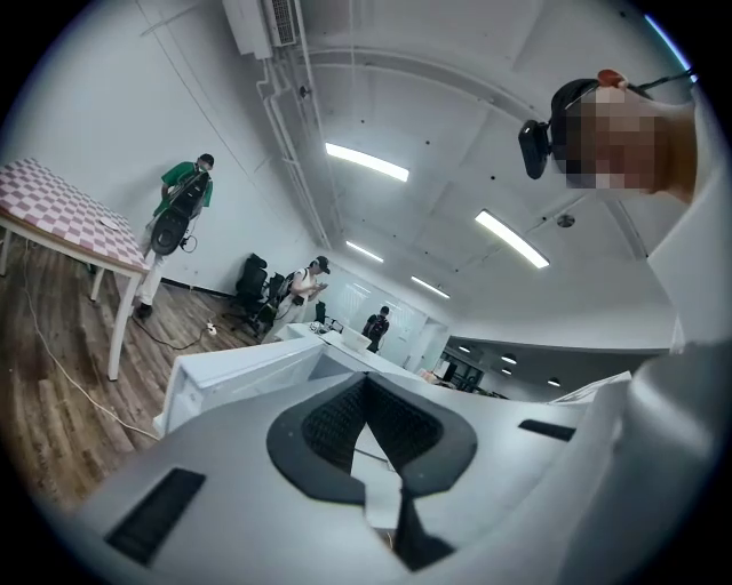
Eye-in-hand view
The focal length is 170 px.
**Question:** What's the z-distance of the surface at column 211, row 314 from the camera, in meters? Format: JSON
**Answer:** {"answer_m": 2.045}

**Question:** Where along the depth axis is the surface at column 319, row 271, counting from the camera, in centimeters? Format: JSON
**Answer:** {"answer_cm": 226.0}

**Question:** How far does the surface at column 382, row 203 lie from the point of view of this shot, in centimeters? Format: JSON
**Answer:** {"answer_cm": 397.2}

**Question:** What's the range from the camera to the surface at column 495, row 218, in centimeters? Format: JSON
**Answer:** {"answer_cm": 165.8}

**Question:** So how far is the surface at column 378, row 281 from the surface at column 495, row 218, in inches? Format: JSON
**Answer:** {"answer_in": 161.7}

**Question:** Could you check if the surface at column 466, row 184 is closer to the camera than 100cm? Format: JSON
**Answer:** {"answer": false}

